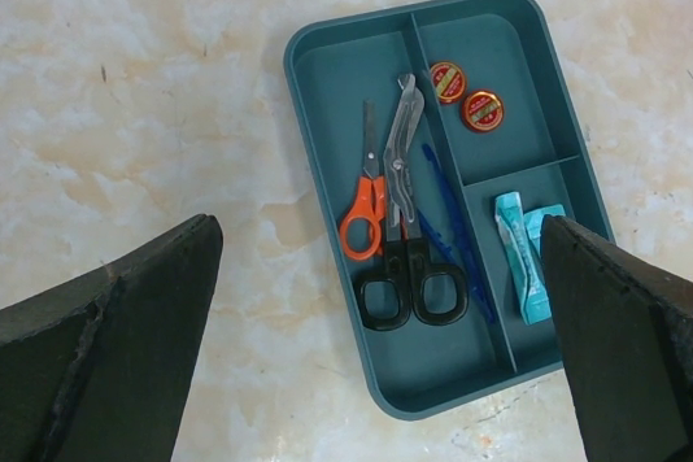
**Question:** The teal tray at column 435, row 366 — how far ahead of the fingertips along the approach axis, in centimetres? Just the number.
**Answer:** 3.2

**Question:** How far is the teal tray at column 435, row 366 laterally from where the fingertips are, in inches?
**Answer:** 1.3 to the right

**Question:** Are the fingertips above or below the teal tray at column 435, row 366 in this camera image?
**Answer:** above

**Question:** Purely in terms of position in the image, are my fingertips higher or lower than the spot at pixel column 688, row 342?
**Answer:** higher

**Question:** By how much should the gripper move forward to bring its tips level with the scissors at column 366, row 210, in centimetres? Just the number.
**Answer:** 10.0

